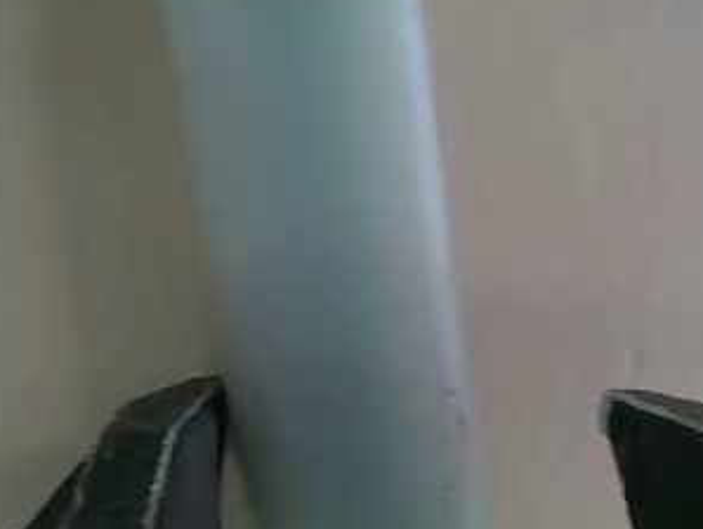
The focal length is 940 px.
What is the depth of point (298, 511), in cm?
9.9
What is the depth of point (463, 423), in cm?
10.0
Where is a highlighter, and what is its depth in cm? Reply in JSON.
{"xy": [326, 265], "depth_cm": 9.3}
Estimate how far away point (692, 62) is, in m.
0.11
